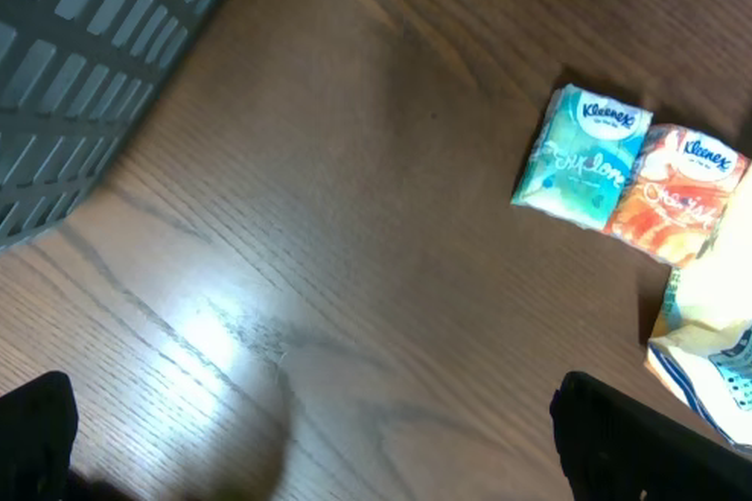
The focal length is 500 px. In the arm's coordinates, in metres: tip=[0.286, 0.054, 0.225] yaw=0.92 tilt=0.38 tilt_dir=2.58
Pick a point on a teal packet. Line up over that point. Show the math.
Teal packet: at (595, 128)
Spot straight below the gripper: (321, 251)
Gap right in the picture ≈ 0.156 m
Gap up in the picture ≈ 0.077 m
Picture right, in the arm's axes = (cos(yaw), sin(yaw)) = (cos(0.92), sin(0.92)) = (0.606, 0.796)
Picture up, in the arm's axes = (-sin(yaw), cos(yaw)) = (-0.796, 0.606)
Move = gap right · picture right + gap up · picture up = 0.156 · (0.606, 0.796) + 0.077 · (-0.796, 0.606) = (0.033, 0.171) m
New position = tip + move = (0.286, 0.054) + (0.033, 0.171) = (0.319, 0.225) m
Distance to move = √(0.033² + 0.171²) = 0.174 m
Already lined up (within 0.02 m)? 0.174 ≥ 0.02, so no
